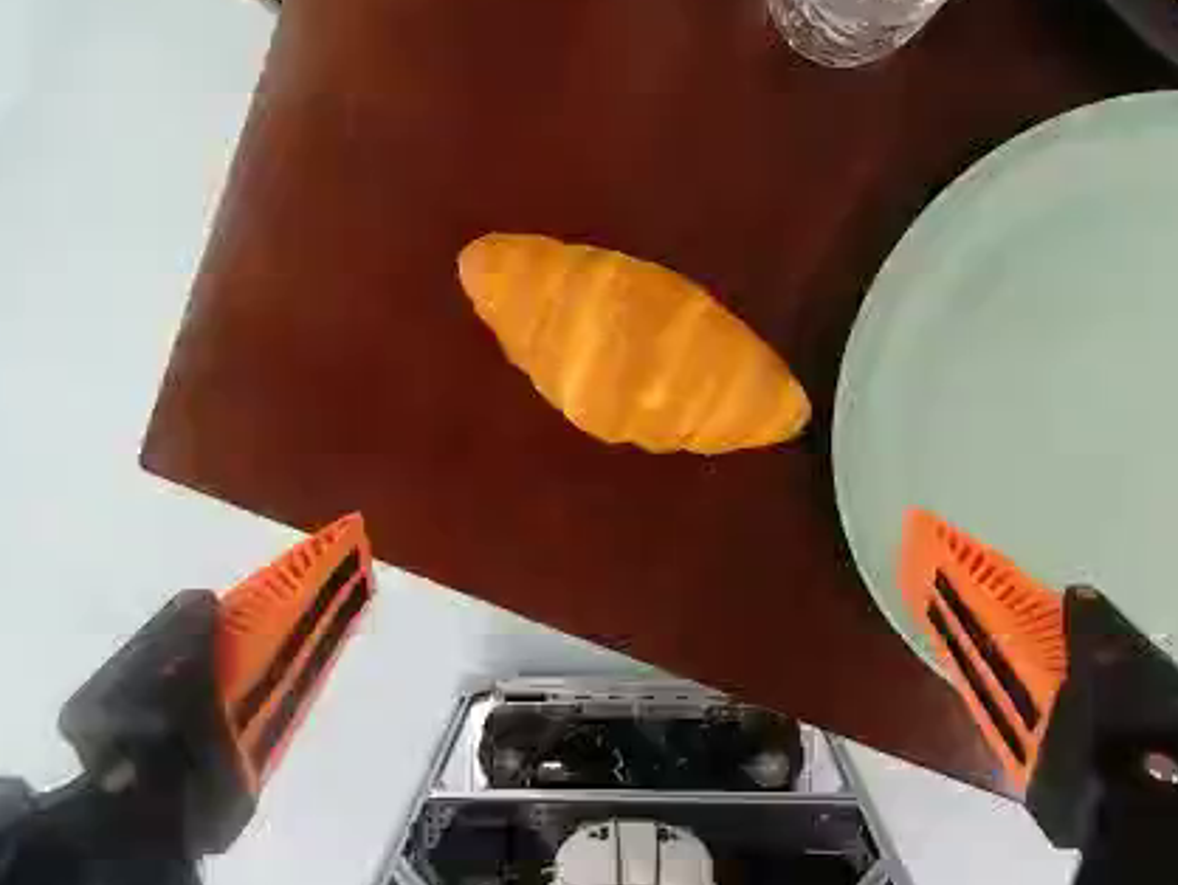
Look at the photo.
Question: What's the minimum gripper opening that fits around the croissant seen at (635, 350)? Roughly is fine. Spell it out.
Answer: seven centimetres

Question: Could you tell me how long the croissant seen at (635, 350) is in the real world? Roughly is fine. Spell it out.
Answer: fourteen centimetres

Question: Between the croissant seen at (635, 350) and the green plate seen at (1145, 393), what's the distance? Roughly is fine. Spell it out.
Answer: twenty-two centimetres

Question: Compute the depth of the croissant seen at (635, 350) in camera coordinates. Roughly is fine. Spell it out.
Answer: twenty-four centimetres

